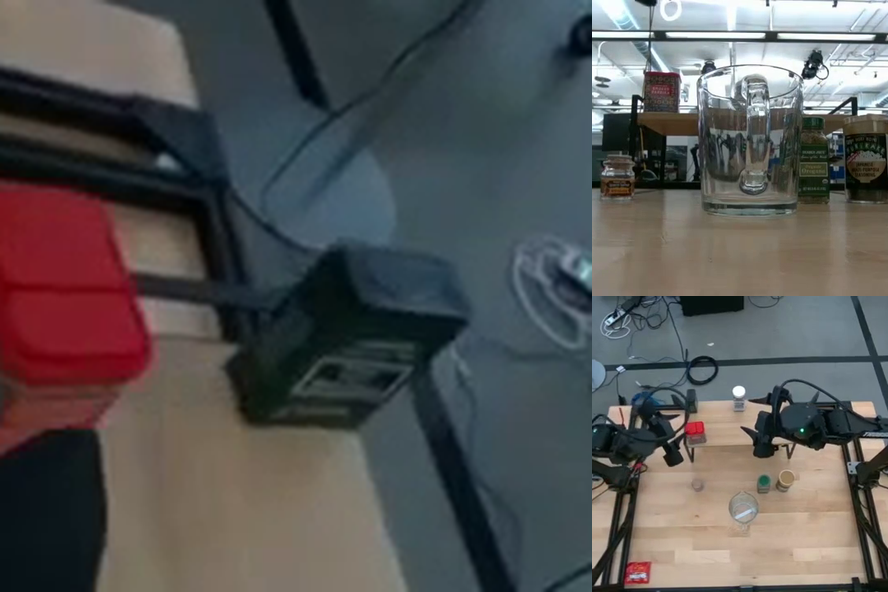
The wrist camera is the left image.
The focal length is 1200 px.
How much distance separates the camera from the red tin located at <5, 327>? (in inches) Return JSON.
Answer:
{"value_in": 13.0}
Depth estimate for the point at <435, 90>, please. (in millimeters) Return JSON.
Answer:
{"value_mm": 2672}
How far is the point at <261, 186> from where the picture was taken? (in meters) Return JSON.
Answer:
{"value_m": 2.093}
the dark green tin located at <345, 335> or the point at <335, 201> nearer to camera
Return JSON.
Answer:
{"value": "dark green tin located at <345, 335>"}
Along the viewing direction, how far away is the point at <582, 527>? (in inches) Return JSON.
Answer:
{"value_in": 79.8}
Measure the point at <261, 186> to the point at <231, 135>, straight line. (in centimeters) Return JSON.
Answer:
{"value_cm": 12.9}
